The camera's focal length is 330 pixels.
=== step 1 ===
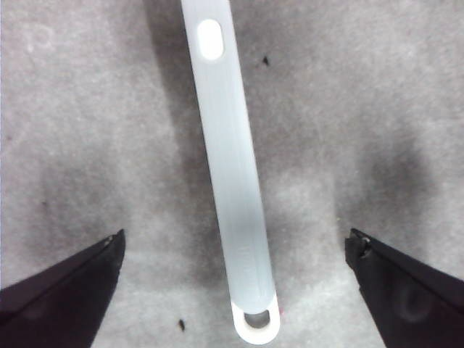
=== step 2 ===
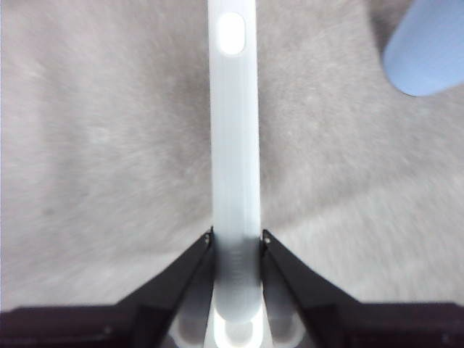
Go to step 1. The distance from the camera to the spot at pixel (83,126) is 0.148 m.
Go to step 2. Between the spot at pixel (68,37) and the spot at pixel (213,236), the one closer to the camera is the spot at pixel (213,236).
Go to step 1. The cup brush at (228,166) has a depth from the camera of 0.129 m.
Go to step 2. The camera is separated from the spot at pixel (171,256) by 0.241 m.
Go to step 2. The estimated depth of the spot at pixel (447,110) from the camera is 0.267 m.
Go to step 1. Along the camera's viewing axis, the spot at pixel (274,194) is 0.146 m out.
